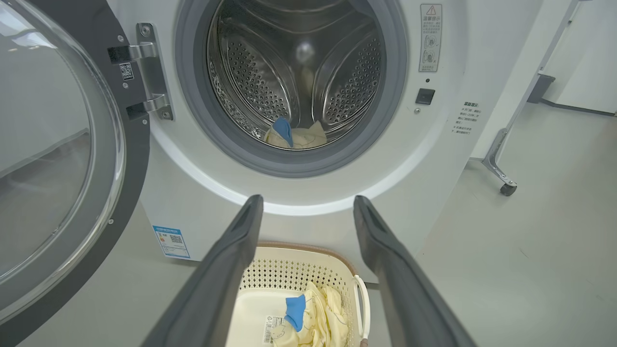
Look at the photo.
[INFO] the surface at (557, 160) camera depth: 1261 mm.
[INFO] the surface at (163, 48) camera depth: 327 mm.
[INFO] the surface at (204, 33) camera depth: 336 mm.
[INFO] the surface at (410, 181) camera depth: 405 mm.
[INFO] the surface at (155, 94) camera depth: 359 mm.
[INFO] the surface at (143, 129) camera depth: 336 mm.
